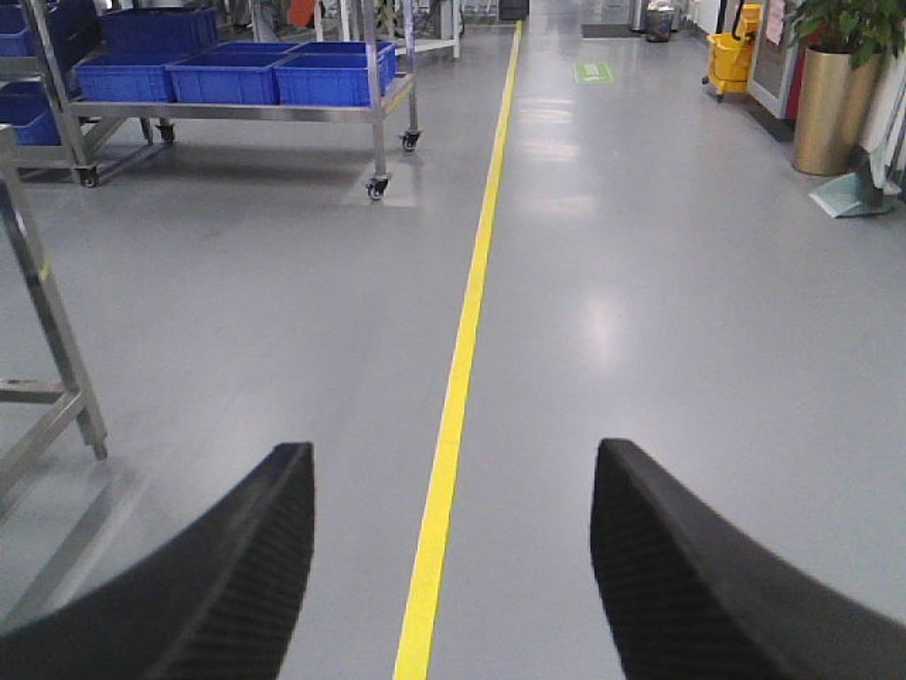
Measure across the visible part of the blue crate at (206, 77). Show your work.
True size ≈ 45.3 cm
Edges: (171, 76), (273, 79)
Size in the image = sqrt((273 - 171)^2 + (79 - 76)^2) = 102 px
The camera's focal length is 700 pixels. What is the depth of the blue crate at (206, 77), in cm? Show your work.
Distance from the camera = focal length * true size / size in the image = 700 * 45.3 / 102 = 310.9 cm
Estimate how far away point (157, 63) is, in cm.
319.1
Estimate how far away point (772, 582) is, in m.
0.077
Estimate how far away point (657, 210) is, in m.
2.936
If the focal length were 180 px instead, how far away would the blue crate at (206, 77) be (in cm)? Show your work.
Distance from the camera = focal length * true size / size in the image = 180 * 45.3 / 102 = 79.9 cm
